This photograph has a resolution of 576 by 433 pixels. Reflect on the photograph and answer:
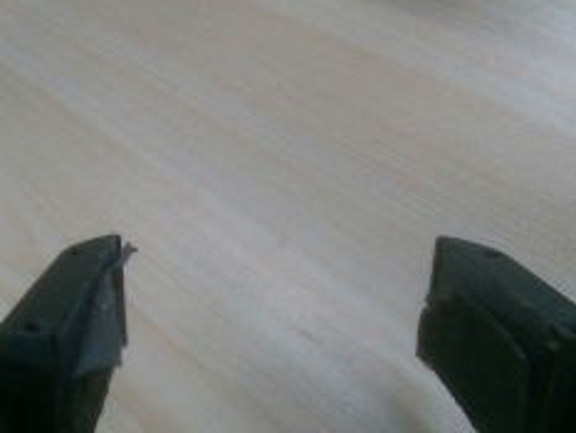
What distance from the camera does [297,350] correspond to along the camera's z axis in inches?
5.24

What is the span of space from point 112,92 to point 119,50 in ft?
0.074

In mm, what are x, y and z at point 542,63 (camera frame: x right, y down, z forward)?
(81, -49, 183)

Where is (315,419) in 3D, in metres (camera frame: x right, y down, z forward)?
(0.006, 0.047, 0.124)

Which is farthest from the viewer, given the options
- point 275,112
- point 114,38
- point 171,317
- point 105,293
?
point 114,38

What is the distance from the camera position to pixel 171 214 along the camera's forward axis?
0.157 meters

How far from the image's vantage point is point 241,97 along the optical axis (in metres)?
0.183

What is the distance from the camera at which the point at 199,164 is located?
168 mm

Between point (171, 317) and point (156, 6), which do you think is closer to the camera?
point (171, 317)

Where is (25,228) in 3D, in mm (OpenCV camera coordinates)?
(-81, 4, 157)

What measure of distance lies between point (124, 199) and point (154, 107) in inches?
1.53

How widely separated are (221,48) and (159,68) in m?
0.024

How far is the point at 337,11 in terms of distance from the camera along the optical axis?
0.673 feet

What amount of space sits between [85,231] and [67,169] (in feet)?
0.088

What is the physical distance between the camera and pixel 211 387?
12.8cm

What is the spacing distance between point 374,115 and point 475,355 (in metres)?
0.104

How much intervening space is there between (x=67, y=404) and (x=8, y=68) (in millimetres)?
177

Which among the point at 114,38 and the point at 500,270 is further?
the point at 114,38

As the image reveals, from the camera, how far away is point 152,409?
0.126 meters

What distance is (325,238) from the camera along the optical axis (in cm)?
15.1

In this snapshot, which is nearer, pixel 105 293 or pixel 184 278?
pixel 105 293

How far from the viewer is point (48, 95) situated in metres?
0.190

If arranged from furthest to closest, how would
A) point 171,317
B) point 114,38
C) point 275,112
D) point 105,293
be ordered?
point 114,38, point 275,112, point 171,317, point 105,293
